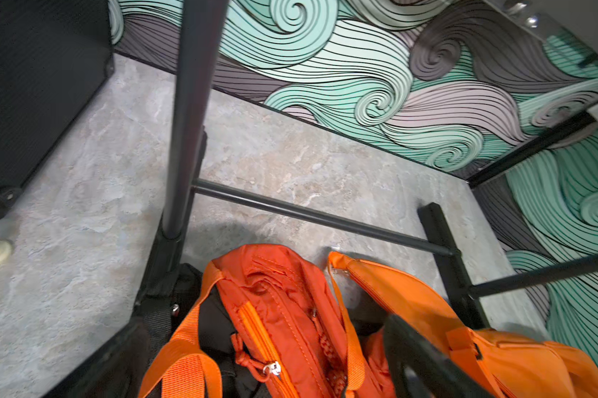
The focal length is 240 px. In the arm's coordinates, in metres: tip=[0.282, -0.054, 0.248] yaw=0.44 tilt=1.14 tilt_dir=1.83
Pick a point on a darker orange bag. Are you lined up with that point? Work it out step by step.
Darker orange bag: at (275, 303)
Going straight down, the gripper lands at: (197, 354)
Error right in the image ≈ 0.083 m
Error up in the image ≈ 0.049 m
Image right, in the arm's axes = (cos(yaw), sin(yaw)) = (cos(0.44), sin(0.44)) = (0.905, 0.426)
Image up, in the arm's axes = (-sin(yaw), cos(yaw)) = (-0.426, 0.905)
Move = error right × image right + error up × image up = 0.083 × (0.905, 0.426) + 0.049 × (-0.426, 0.905) = (0.054, 0.080) m
Target = tip + move = (0.282, -0.054) + (0.054, 0.080) = (0.336, 0.026) m
Distance to move = √(0.054² + 0.080²) = 0.097 m
Lined up (within 0.02 m)? 0.097 ≥ 0.02, so no
